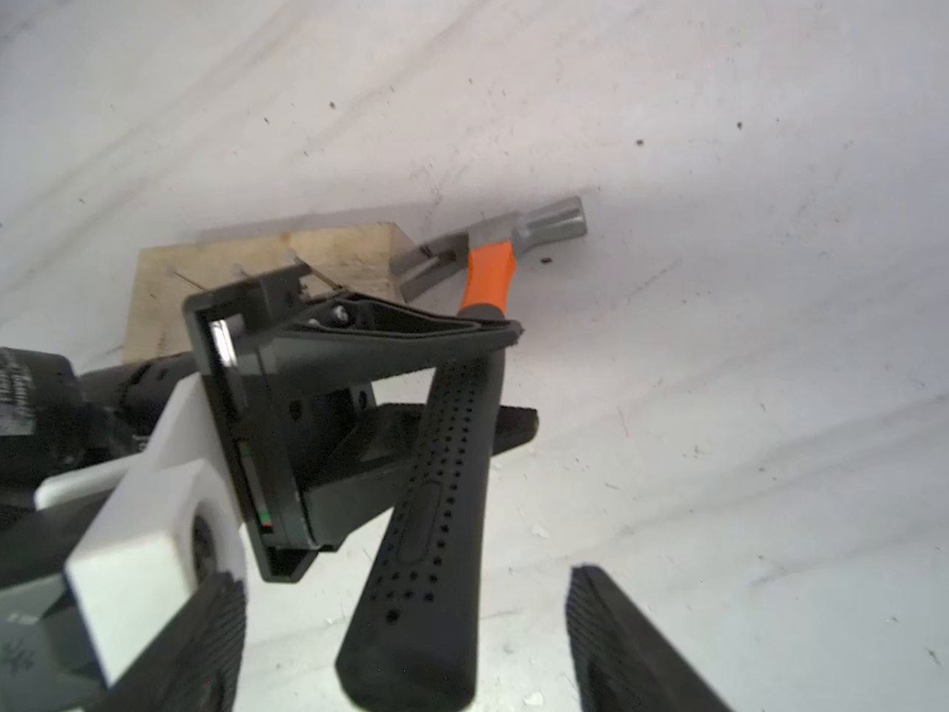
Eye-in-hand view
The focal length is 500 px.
(1) how far till the fingertips are even with the wooden block
In m, please.
Solution: 0.218 m
(2) Compared with the jaws, is the wooden block on the left or the right?
Solution: left
